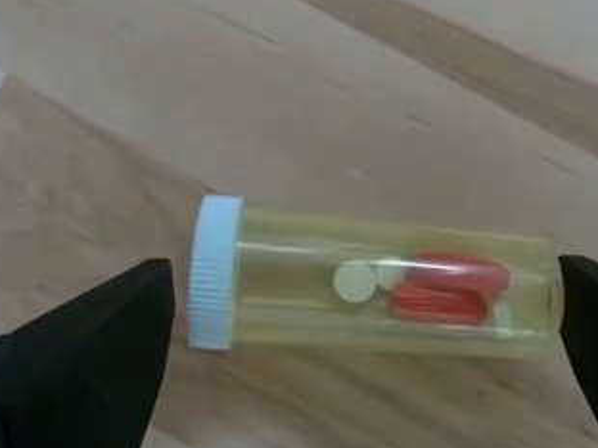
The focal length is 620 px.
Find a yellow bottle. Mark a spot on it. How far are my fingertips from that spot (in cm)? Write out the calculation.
Where the fingertips would meet: pixel (371, 287), depth ≈ 11.0 cm
Yellow bottle: pixel (315, 280), depth ≈ 11.2 cm
Ahead = object depth − fingertip depth = 11.2 − 11.0 = 0.2 cm
Right of the fingertips ≈ -1.0 cm
Down from the fingertips ≈ -0.1 cm
Straight-line distance = √(ahead² + right² + down²) = √(0.2² + (-1.0)² + (-0.1)²) = 1.0 cm
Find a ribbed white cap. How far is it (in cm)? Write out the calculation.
Position in the image: (213, 265)
Opposite edges: (206, 346), (219, 196)
Size in the image = √((219 − 206)² + (346 − 196)²) = 151 px
True size ≈ 2.7 cm
Depth = focal length × true size / size in the image = 620 × 2.7 / 151 = 11.1 cm
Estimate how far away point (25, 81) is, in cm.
13.0
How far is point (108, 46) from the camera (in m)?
0.131
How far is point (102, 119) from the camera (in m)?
0.129
